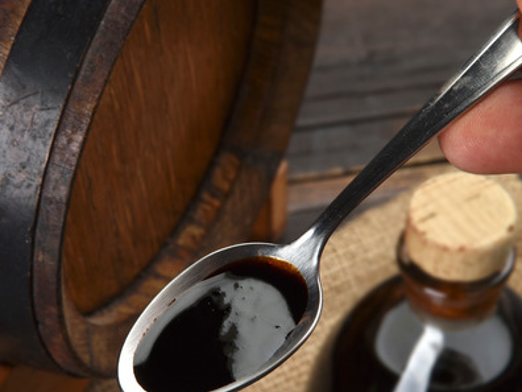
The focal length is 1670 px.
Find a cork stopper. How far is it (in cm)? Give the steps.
Position in the image: (460, 227)
Edge pixels: (405, 238), (516, 215)
Size in the image = √((516 - 405)² + (238 - 215)²) = 113 px
Actual size ≈ 2.4 cm
Depth = focal length · actual size / size in the image = 1670 · 2.4 / 113 = 35.5 cm
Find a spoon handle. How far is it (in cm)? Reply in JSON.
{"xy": [431, 120], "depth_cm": 33.8}
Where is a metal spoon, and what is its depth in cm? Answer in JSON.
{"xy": [315, 239], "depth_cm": 34.4}
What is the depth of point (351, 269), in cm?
48.1
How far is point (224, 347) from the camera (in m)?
0.331
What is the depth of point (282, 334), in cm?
33.3
